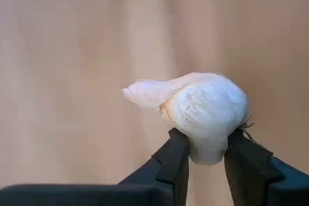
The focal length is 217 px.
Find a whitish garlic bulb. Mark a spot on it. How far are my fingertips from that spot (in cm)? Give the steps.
Where the fingertips would meet: pixel (204, 142), depth ≈ 11.0 cm
Whitish garlic bulb: pixel (202, 113), depth ≈ 9.1 cm
Ahead = object depth − fingertip depth = 9.1 − 11.0 = -1.9 cm
Right of the fingertips ≈ -0.3 cm
Down from the fingertips ≈ -1.6 cm
Distance = √(ahead² + right² + down²) = √((-1.9)² + (-0.3)² + (-1.6)²) = 2.5 cm
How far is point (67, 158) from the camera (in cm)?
22.0
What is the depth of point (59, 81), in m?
0.21
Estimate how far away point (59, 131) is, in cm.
21.8
